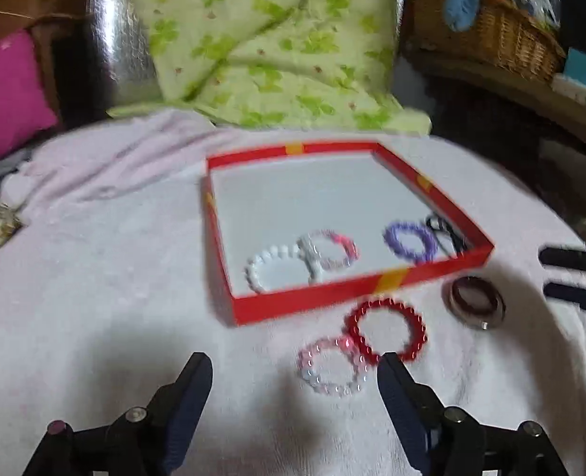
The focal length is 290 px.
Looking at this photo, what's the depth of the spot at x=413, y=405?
2.9 inches
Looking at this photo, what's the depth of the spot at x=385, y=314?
8.5 inches
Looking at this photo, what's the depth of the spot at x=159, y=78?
26.6 inches
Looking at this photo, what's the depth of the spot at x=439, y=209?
13.0 inches
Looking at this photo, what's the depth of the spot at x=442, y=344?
7.6 inches
